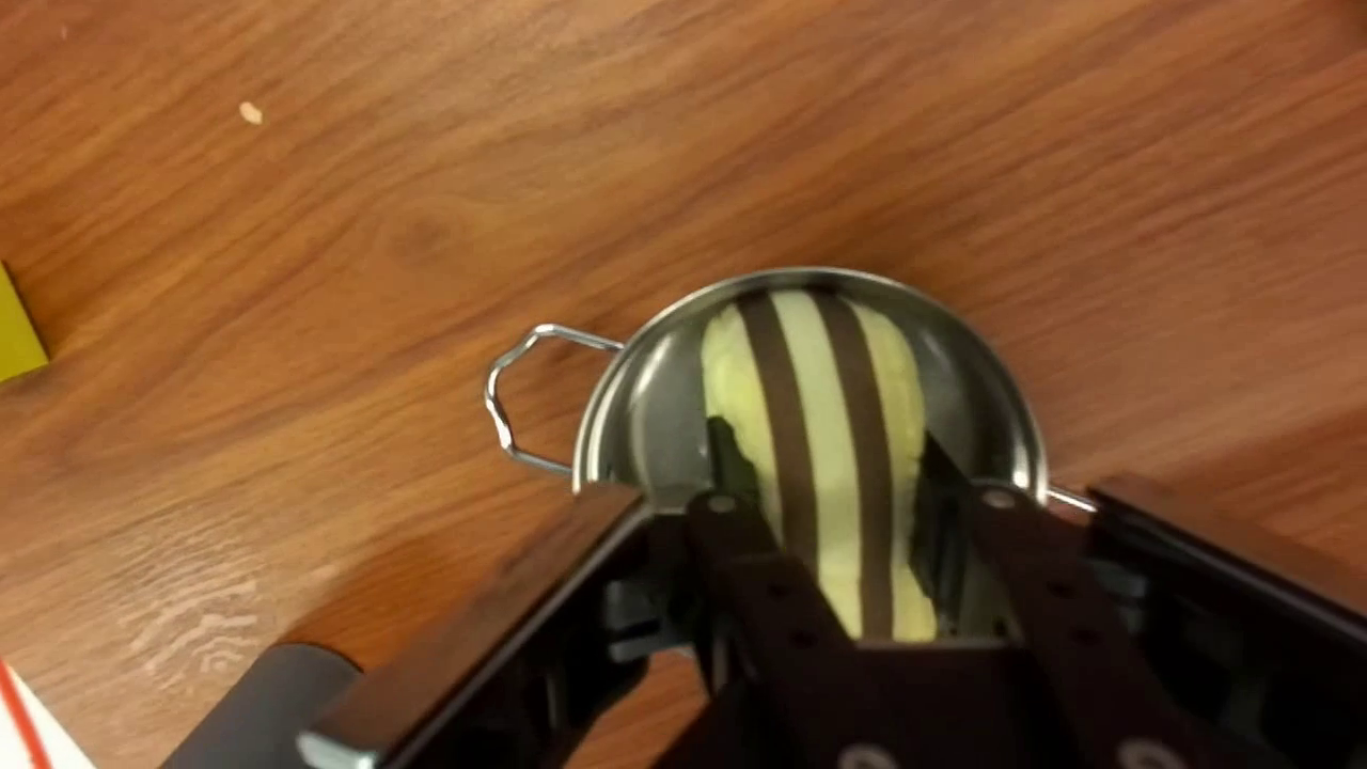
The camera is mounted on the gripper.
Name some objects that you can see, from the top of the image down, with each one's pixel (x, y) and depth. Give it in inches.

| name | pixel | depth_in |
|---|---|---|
| yellow block | [21, 351] | 8.4 |
| silver metal pot | [643, 426] | 7.0 |
| dark gray cylindrical object | [257, 723] | 8.4 |

